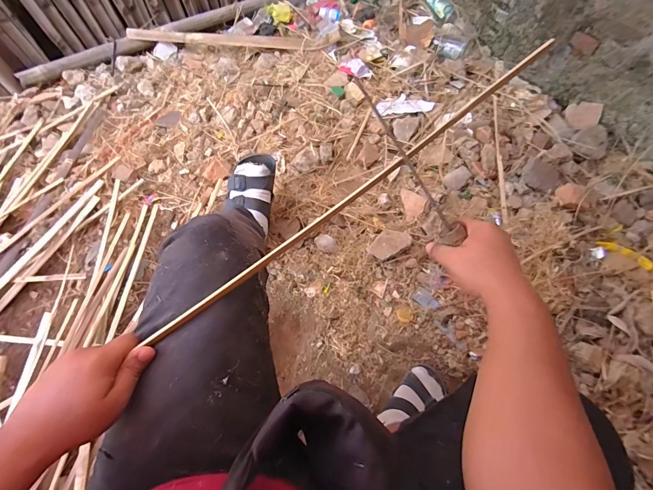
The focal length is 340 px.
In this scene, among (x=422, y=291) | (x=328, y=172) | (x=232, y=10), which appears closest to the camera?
(x=422, y=291)

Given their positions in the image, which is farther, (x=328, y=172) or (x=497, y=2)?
(x=497, y=2)

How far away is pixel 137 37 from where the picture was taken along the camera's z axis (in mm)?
1126

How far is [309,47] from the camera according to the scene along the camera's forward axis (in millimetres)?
1161

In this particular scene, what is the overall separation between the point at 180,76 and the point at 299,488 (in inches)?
49.21

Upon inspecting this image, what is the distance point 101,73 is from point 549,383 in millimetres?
1411

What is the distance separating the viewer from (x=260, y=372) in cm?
42.4

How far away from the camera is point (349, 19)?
4.023 feet

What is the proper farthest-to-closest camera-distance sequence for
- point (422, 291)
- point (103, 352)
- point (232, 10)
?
1. point (232, 10)
2. point (422, 291)
3. point (103, 352)

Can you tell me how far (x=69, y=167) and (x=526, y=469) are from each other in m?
1.215

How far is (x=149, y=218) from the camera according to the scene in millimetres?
927

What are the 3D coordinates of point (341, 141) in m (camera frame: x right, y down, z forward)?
(0.043, -0.308, 0.999)

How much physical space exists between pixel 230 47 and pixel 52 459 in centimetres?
125.2

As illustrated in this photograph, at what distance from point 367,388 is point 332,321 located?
17.0 centimetres

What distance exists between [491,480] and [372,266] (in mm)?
579

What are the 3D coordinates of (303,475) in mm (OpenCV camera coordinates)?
(-26, 260, 378)

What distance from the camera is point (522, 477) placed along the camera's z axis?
0.274 meters

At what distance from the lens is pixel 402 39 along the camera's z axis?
1.195 meters

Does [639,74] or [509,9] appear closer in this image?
[639,74]

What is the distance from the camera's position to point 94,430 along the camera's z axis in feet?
1.073

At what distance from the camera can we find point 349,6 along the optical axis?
125.7 cm

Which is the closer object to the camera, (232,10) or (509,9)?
(509,9)

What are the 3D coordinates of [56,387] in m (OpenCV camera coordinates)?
(-0.254, 0.134, 0.316)
